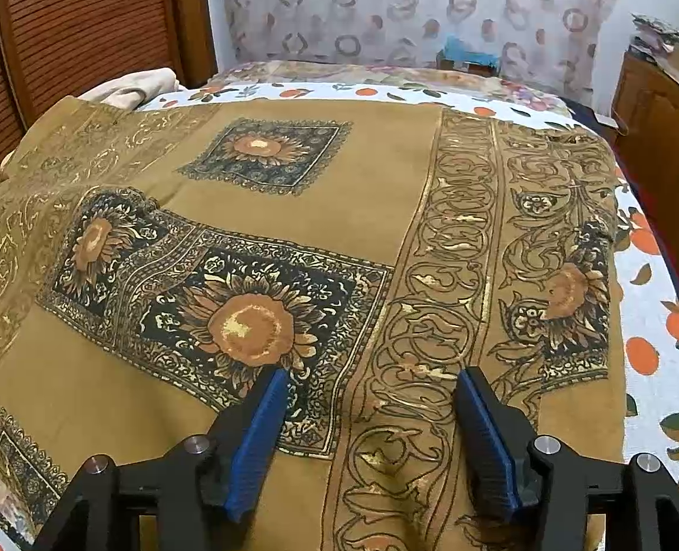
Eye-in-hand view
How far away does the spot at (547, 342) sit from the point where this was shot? 4.7 inches
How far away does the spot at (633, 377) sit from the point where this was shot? 4.6 inches
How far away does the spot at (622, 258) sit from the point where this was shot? 6.5 inches
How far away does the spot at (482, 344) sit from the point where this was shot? 5.0 inches
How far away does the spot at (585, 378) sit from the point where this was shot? 4.2 inches
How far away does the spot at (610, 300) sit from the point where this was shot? 5.0 inches
